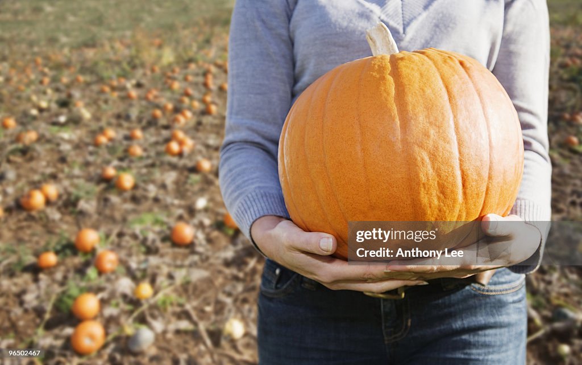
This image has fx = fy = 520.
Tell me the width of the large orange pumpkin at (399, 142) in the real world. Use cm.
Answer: ~25.4 centimeters
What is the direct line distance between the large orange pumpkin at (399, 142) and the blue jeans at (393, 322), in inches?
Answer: ~11.2 inches
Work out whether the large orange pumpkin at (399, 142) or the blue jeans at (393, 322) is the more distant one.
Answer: The blue jeans
